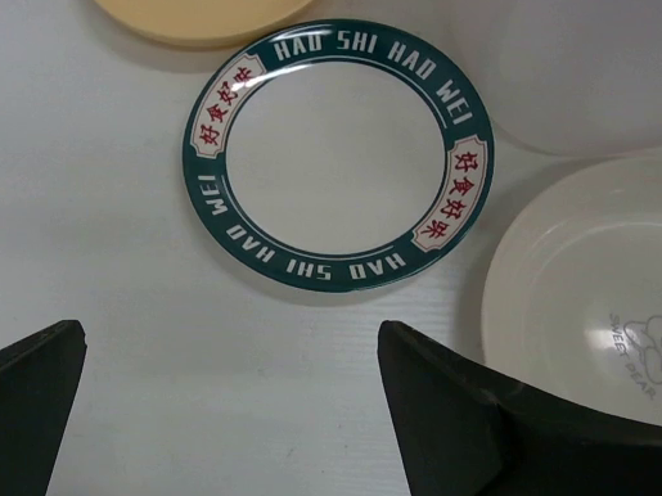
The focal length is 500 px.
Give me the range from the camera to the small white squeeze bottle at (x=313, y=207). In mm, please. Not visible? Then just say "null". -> null
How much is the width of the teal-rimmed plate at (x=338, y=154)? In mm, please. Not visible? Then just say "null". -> Approximately 180 millimeters.
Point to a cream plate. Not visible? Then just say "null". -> (x=588, y=309)
